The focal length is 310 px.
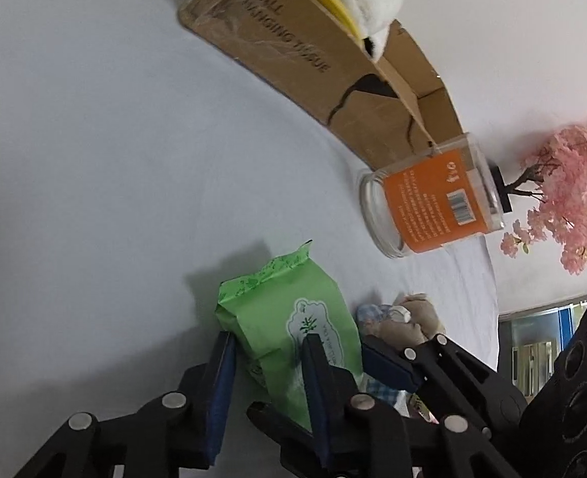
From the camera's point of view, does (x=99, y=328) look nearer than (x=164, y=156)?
Yes

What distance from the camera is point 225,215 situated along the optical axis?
15.3cm

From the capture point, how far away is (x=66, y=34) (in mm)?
104

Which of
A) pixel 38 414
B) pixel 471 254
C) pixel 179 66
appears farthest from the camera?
pixel 471 254

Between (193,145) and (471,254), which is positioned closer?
(193,145)

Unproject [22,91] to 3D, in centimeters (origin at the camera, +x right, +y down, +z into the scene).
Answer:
(-11.5, -6.7, 8.6)

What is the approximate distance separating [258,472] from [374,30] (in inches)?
15.70

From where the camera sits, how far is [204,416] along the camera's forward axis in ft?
0.232

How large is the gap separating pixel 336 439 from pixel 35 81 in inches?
7.01

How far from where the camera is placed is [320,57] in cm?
18.9

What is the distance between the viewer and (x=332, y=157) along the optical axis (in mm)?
247

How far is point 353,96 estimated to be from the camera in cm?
21.8

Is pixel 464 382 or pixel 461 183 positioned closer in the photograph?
pixel 464 382

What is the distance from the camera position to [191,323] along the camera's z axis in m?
0.123

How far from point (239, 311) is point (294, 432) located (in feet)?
0.175

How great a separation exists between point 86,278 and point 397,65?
1.971 ft

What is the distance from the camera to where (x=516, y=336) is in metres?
1.922

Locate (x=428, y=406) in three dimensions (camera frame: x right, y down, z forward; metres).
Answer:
(0.072, 0.085, 0.134)

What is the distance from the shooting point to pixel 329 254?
0.679ft

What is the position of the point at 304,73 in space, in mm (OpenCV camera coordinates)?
(10, -119, 203)

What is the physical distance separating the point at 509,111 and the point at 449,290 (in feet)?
1.584

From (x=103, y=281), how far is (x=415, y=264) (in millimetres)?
296

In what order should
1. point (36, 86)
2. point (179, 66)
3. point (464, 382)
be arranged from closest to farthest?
point (36, 86)
point (464, 382)
point (179, 66)
